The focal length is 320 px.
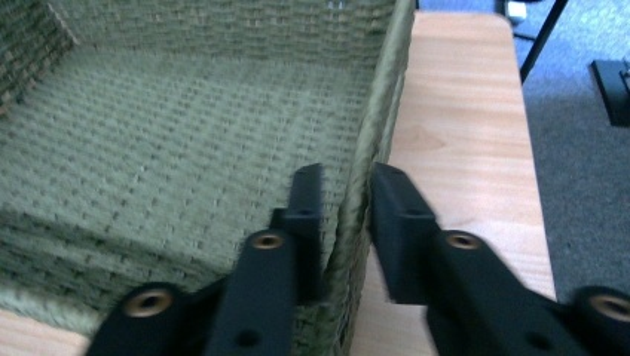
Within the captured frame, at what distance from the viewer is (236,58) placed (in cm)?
32.3

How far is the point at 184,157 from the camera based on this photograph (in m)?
0.263

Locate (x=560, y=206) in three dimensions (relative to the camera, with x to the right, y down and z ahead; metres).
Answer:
(0.648, 0.077, 0.843)

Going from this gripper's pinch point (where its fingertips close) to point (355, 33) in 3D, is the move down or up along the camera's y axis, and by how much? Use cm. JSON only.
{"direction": "up", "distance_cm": 12.7}

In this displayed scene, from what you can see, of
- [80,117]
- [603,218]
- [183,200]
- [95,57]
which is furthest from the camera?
[603,218]

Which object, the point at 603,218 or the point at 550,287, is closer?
the point at 550,287

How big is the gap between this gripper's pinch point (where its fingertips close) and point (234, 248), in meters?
0.128

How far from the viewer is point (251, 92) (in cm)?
29.6

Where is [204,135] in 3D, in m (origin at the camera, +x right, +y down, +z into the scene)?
(-0.093, -0.036, 0.274)

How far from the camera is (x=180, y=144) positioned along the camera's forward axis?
0.271 metres

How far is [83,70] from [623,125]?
52.01 inches

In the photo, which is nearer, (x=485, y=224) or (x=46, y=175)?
(x=485, y=224)

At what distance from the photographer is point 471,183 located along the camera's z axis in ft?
0.747

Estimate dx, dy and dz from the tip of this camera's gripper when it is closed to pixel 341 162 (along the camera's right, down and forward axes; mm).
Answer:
(11, -18, 130)

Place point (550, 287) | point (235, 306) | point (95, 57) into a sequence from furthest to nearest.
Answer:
point (95, 57) > point (550, 287) > point (235, 306)

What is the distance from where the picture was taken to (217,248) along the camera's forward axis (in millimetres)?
218

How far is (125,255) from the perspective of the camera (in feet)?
0.726

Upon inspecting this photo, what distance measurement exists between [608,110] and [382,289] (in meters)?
1.212

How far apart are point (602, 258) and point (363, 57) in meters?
0.857

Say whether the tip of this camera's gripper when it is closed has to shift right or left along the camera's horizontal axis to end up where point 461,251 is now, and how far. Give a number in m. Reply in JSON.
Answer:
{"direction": "right", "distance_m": 0.022}

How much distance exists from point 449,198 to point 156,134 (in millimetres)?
244

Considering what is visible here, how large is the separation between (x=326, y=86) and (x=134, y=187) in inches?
7.08

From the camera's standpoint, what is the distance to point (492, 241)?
203 mm

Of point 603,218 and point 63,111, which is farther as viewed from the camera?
point 603,218

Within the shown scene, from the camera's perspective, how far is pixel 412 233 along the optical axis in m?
0.074

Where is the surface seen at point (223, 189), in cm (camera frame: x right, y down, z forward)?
(-6.8, 0.9, 24.2)

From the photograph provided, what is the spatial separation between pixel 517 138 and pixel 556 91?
1072mm
